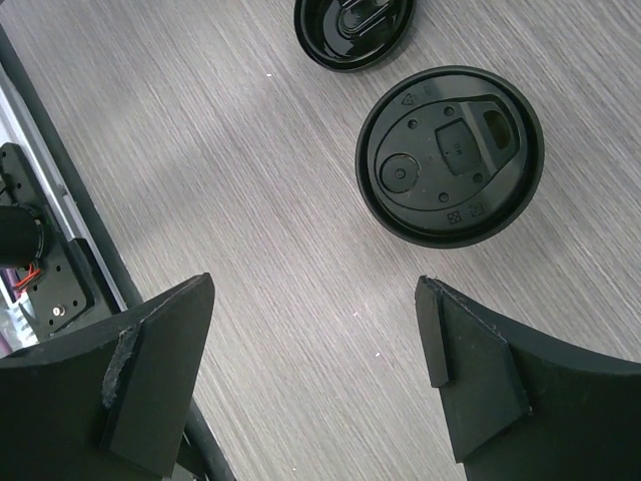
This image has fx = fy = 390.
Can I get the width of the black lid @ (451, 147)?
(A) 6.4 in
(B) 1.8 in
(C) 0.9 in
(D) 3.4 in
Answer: D
